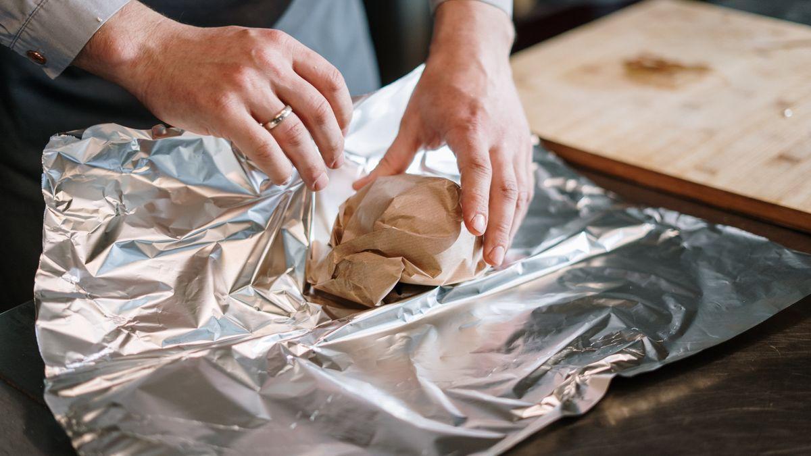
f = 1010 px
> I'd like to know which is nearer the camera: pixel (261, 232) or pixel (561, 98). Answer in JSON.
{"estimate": "pixel (261, 232)"}
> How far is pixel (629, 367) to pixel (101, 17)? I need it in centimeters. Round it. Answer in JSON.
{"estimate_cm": 43}
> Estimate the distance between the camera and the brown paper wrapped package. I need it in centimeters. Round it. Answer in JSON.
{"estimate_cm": 71}
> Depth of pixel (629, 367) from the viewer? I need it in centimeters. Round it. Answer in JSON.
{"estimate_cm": 66}
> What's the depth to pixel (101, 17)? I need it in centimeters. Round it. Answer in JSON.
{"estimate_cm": 69}
